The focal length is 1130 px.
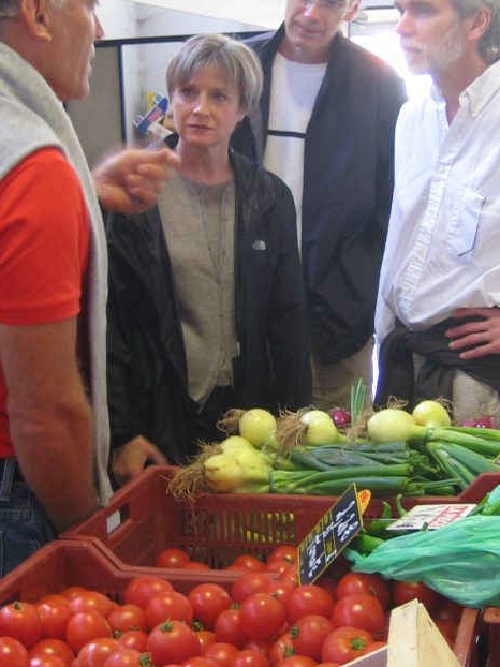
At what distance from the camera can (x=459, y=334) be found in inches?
104

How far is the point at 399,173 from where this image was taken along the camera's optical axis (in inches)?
114

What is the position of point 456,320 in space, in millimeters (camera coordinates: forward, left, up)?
(2683, -492, 32)

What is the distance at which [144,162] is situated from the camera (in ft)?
7.70

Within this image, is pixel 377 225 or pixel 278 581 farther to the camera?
pixel 377 225

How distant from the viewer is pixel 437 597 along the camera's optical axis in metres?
1.74

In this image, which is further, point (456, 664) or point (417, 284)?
point (417, 284)

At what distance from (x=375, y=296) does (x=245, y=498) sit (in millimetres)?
1187

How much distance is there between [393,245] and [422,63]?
45 cm

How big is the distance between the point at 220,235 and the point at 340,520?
1.11 m

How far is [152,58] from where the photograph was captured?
8181 millimetres

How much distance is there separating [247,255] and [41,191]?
1098mm

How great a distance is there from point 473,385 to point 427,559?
105 cm

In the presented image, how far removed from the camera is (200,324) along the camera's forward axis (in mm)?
2674

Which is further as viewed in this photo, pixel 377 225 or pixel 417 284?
pixel 377 225

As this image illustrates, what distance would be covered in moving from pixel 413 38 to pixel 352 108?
17.6 inches

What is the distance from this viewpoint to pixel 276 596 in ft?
5.78

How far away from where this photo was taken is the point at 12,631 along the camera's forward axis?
158 centimetres

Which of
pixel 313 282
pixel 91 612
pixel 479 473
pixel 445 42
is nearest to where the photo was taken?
pixel 91 612

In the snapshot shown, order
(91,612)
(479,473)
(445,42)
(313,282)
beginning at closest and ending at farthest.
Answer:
1. (91,612)
2. (479,473)
3. (445,42)
4. (313,282)

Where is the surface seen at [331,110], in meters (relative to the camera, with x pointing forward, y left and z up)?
(3.14, -0.23, 0.63)

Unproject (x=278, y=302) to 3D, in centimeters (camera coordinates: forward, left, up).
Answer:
(278, -7, 8)

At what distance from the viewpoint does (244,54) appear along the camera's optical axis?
2.68 meters
